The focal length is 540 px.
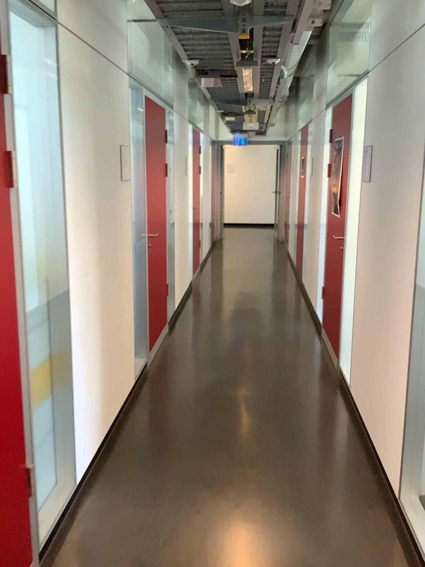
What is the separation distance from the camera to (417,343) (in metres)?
2.34

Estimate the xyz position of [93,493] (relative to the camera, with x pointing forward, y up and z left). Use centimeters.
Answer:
(266, -102, 58)

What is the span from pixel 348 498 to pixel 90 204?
1921 mm

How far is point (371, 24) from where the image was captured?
294 centimetres

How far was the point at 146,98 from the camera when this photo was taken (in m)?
3.92

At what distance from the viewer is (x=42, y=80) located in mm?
2053

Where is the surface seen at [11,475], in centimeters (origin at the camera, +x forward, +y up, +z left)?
(188, -66, 69)

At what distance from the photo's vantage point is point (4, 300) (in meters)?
1.75

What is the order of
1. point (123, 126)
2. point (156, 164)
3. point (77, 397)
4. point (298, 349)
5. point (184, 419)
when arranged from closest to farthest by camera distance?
1. point (77, 397)
2. point (123, 126)
3. point (184, 419)
4. point (156, 164)
5. point (298, 349)

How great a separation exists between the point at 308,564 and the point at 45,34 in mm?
2336

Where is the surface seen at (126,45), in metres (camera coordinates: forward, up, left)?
(3.15, 1.41, 0.51)

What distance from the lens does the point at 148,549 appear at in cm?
229

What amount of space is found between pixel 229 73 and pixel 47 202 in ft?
9.03

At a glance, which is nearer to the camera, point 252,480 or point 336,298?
point 252,480

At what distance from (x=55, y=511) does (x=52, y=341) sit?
77cm

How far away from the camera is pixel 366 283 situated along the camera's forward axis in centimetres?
323

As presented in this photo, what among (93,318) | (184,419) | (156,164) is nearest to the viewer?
(93,318)

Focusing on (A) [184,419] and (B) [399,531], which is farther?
(A) [184,419]

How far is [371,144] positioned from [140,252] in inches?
70.8

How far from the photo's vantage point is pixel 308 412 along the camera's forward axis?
352cm

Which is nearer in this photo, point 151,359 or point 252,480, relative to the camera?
point 252,480

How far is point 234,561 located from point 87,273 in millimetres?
1485

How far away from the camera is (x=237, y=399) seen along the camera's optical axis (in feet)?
12.2
